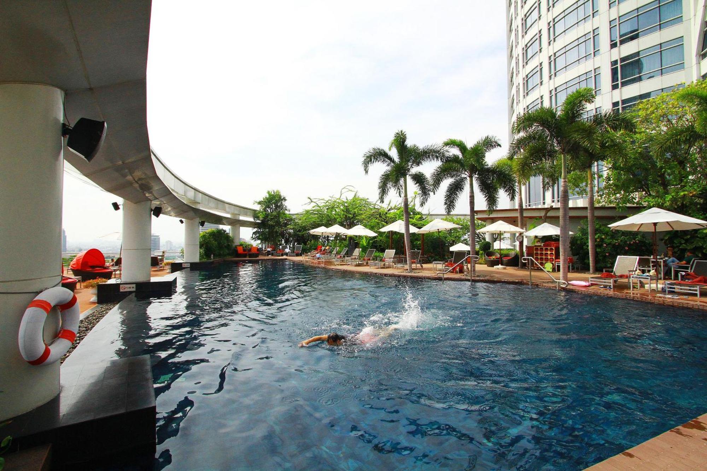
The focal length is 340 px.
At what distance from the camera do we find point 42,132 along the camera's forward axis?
10.3 ft

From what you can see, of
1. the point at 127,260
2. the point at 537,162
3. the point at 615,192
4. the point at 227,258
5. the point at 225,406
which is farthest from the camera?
the point at 227,258

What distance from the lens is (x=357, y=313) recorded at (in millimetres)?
8938

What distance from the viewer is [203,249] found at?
1000 inches

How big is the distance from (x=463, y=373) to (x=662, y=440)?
247cm

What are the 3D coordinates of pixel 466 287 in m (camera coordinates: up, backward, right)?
(-2.00, -13.03, 4.34)

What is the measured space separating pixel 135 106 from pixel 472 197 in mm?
15101

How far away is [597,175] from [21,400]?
2307cm

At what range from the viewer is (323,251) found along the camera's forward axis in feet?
88.9

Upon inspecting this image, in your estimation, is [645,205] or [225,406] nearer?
[225,406]

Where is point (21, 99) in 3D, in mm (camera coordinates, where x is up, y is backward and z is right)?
(1219, -3027, -2963)

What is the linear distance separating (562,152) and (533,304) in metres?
7.10

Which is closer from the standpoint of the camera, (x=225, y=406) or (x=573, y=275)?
(x=225, y=406)

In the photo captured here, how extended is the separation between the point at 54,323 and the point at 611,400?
20.6 ft

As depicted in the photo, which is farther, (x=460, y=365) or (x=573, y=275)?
(x=573, y=275)

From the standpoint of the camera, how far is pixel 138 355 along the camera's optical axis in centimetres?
554

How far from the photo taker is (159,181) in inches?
349

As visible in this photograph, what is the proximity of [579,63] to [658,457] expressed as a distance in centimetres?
3251

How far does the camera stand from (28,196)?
2.99 m

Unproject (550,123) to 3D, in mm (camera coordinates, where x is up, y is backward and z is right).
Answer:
(4274, -12969, 7527)

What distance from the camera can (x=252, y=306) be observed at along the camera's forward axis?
9.66 metres

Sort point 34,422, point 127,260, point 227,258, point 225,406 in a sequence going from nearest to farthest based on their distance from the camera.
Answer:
point 34,422, point 225,406, point 127,260, point 227,258

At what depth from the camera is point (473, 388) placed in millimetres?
4566
